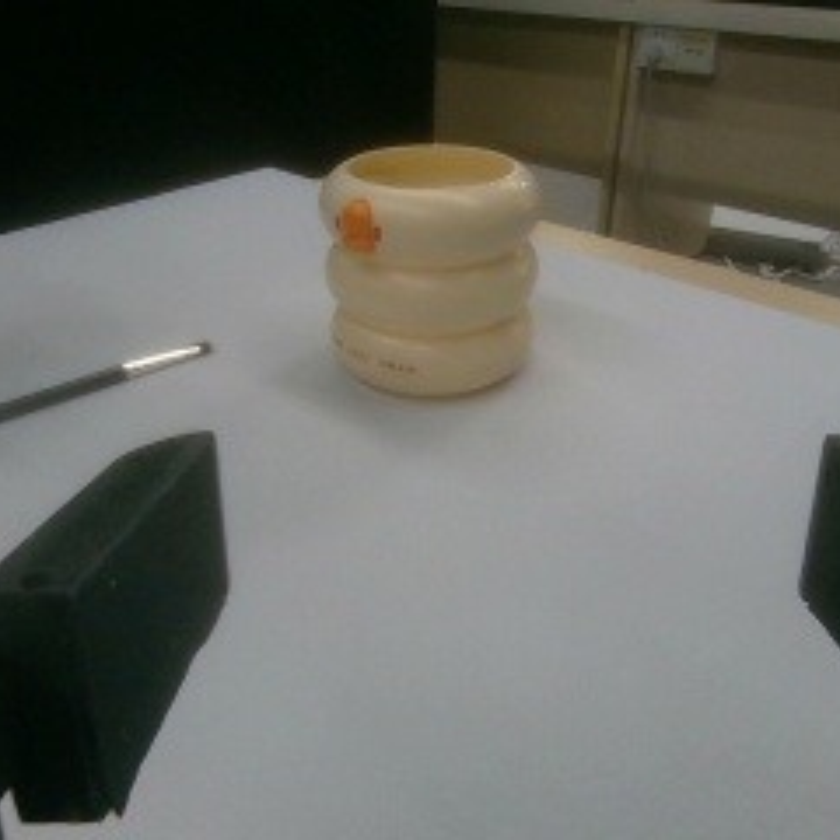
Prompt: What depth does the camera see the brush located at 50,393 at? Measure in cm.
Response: 37.0 cm.

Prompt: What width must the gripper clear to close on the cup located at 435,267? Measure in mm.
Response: 95 mm.

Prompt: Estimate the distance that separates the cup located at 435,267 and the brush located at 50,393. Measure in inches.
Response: 7.9 in.

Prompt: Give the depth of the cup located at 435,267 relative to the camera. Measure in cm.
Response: 32.8 cm.

